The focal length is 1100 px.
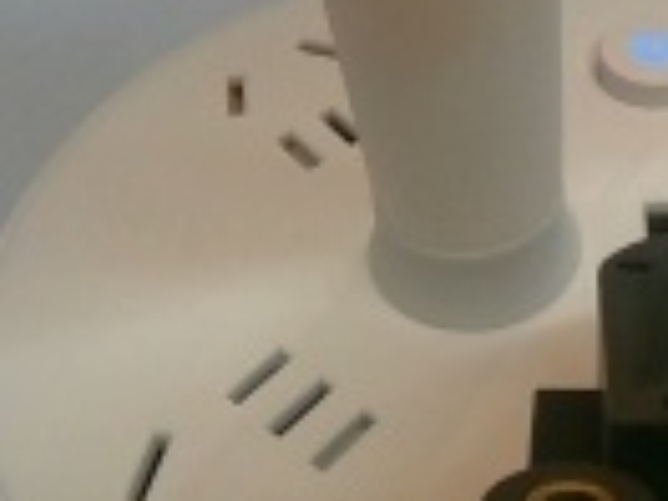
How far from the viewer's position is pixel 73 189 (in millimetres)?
148

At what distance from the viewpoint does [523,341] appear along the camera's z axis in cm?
11.9

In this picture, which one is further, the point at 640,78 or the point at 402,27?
the point at 640,78

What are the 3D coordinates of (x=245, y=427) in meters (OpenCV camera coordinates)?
(-0.009, 0.019, 0.119)

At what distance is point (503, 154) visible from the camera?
10.7 centimetres

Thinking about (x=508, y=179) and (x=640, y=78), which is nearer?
(x=508, y=179)

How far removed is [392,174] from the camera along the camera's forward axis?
0.112 meters

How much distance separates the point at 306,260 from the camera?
13.3 centimetres

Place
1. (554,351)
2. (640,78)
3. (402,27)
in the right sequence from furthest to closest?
1. (640,78)
2. (554,351)
3. (402,27)

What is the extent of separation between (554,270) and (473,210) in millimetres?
15

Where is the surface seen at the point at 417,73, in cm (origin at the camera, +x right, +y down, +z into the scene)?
(0.8, -1.6, 9.9)

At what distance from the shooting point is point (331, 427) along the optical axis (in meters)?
0.117

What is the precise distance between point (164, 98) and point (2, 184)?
0.163ft

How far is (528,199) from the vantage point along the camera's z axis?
0.112m

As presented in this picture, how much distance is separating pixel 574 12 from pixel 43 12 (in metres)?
0.112

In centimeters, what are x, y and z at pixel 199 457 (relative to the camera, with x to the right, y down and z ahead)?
(-1.3, 2.1, 11.8)

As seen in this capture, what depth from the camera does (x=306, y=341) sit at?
4.91 inches

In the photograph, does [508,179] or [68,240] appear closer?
[508,179]

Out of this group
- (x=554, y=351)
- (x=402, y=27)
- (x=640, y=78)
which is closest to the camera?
(x=402, y=27)

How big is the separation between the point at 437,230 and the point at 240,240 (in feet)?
0.101

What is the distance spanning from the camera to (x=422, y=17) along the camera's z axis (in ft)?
0.310

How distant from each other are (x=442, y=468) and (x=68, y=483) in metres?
0.038

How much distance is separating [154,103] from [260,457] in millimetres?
59
